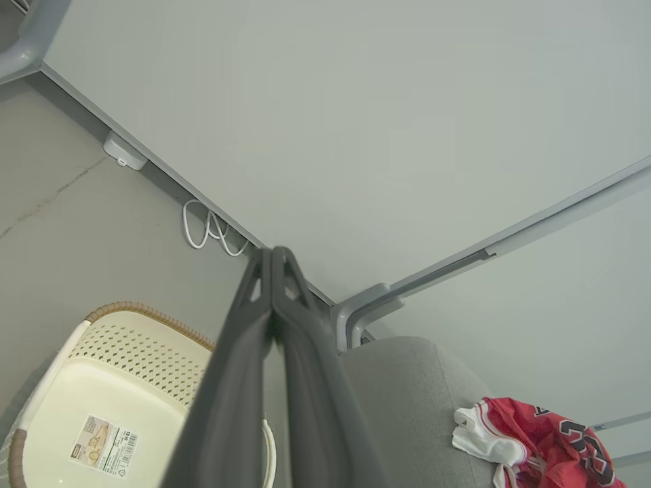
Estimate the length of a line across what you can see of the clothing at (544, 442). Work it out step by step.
Real span ≈ 20.5 cm
Edge pixels: (452, 442), (600, 442)
Span in the image = 600 - 452 = 148 px
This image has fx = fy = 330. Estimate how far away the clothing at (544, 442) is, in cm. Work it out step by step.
Distance = focal length · real span / span in the image = 330 · 20.5 / 148 = 45.7 cm
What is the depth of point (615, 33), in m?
0.512
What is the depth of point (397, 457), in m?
0.520
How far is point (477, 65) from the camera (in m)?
0.569
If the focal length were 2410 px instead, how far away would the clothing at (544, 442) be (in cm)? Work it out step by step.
Distance = focal length · real span / span in the image = 2410 · 20.5 / 148 = 333.8 cm
